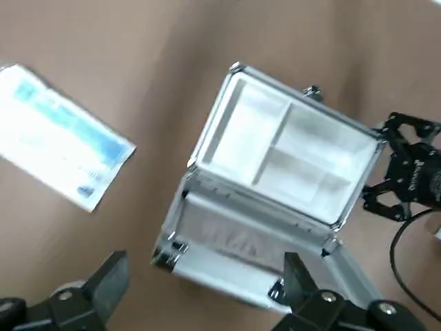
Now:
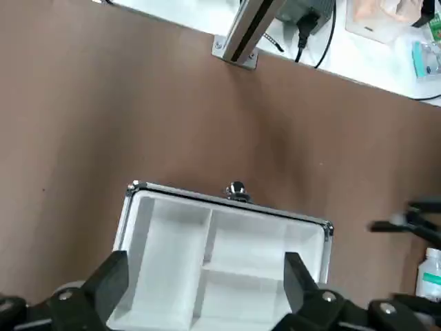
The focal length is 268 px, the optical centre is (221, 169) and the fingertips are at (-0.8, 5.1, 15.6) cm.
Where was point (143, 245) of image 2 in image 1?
[229, 116]
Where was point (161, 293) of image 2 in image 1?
[236, 155]
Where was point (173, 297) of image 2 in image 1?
[243, 161]
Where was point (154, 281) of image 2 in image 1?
[231, 145]
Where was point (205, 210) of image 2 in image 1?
[285, 100]
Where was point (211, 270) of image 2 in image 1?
[276, 149]
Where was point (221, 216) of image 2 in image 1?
[295, 109]
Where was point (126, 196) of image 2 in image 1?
[228, 72]
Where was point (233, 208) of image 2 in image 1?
[306, 104]
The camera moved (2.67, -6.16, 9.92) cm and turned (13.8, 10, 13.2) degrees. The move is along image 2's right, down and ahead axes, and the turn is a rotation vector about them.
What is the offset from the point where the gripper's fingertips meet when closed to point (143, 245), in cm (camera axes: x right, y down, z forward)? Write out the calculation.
Same point in image 1: (229, 116)
Lens distortion: small
With the camera's turn undone = (229, 116) rotated by (-13.8, -10, -13.2) degrees = (178, 186)
Shift in y = 186 - 245 = -59 px
Pixels from centre = 186 - 169 = 17 px
Depth = (focal length × move down - pixels from centre × move ahead) / shift = (268 × (-6.16) - 17 × 9.92) / (-59) = (-1650.88 - 168.64) / (-59) = -1819.52 / (-59) = 30.8 cm
Right of the camera = (x - centre x) × depth / focal length = (143 - 221) × 30.8 / 268 = -9.0 cm
Down from the camera = (y - centre y) × depth / focal length = (245 - 169) × 30.8 / 268 = 8.7 cm
Offset = (right, down, depth) - fingertips = (-9.0, 8.7, 30.8) - (-0.8, 5.1, 15.6) = (-8.2, 3.6, 15.2) cm
If I closed now, would that point be between the fingertips? no
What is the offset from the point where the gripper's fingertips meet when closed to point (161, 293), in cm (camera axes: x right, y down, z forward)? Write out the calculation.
Same point in image 1: (236, 155)
Lens distortion: small
With the camera's turn undone = (236, 155) rotated by (-13.8, -10, -13.2) degrees = (193, 222)
Shift in y = 222 - 293 = -71 px
Pixels from centre = 222 - 169 = 53 px
Depth = (focal length × move down - pixels from centre × move ahead) / shift = (268 × (-6.16) - 53 × 9.92) / (-71) = (-1650.88 - 525.76) / (-71) = -2176.64 / (-71) = 30.7 cm
Right of the camera = (x - centre x) × depth / focal length = (161 - 221) × 30.7 / 268 = -6.9 cm
Down from the camera = (y - centre y) × depth / focal length = (293 - 169) × 30.7 / 268 = 14.2 cm
Offset = (right, down, depth) - fingertips = (-6.9, 14.2, 30.7) - (-0.8, 5.1, 15.6) = (-6.1, 9.1, 15.1) cm
If I closed now, would that point be between the fingertips? no
